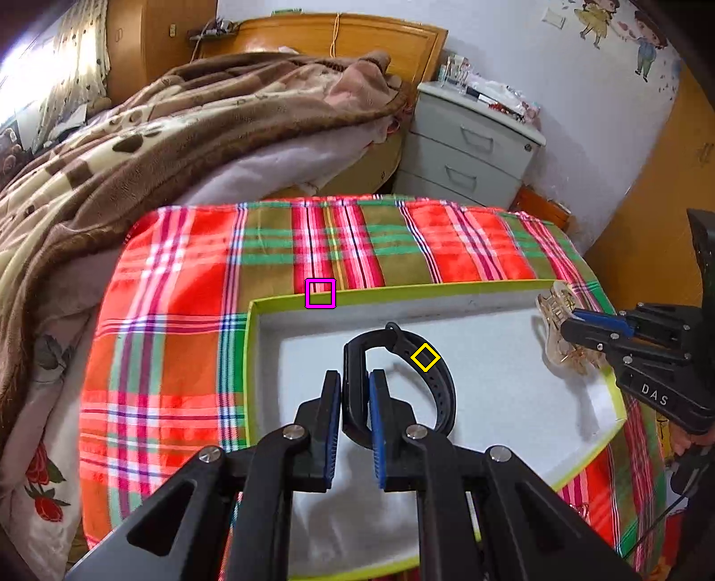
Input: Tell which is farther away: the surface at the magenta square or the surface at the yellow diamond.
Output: surface at the magenta square
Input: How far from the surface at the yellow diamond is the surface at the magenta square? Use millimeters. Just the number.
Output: 69
